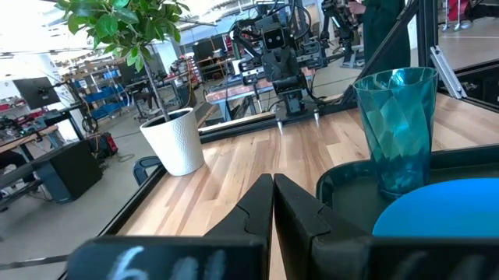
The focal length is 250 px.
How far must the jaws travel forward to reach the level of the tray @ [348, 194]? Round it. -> 23cm
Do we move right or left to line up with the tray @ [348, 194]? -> Right
